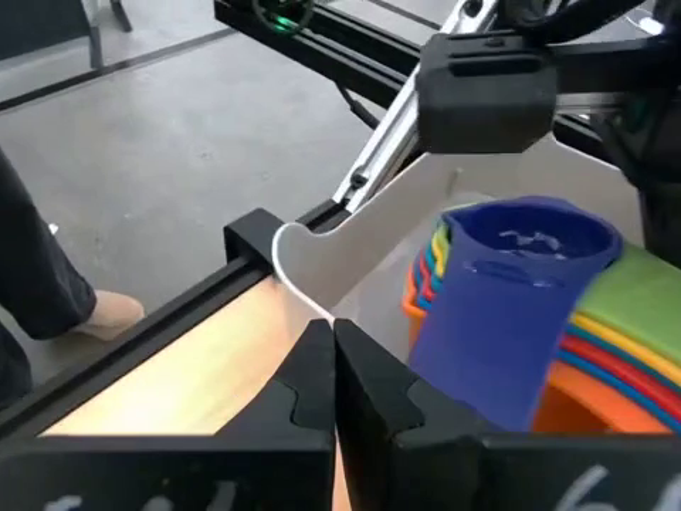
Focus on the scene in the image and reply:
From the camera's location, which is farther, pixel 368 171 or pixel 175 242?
pixel 175 242

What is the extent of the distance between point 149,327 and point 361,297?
10.7 cm

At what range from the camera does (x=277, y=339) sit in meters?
0.221

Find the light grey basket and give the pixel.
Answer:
(317, 256)

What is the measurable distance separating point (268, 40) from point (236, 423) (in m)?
0.437

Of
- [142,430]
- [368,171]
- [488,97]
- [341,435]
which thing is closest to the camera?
[341,435]

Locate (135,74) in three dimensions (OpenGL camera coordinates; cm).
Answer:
(-89.5, 79.1, -191.8)

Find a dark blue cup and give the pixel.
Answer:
(508, 320)

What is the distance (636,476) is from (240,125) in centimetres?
180.0

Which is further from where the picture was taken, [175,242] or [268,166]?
[268,166]

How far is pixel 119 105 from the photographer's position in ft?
5.747

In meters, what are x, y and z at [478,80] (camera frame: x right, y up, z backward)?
(0.034, 0.044, -0.120)

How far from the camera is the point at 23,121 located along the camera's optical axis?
1.635 m

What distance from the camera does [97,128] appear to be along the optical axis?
64.61 inches

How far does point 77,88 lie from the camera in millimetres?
1808

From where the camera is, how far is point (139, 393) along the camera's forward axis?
0.196 metres

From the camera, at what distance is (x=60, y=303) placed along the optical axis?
918 mm

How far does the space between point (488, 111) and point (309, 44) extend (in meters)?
0.331

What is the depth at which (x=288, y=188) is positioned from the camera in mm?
1498
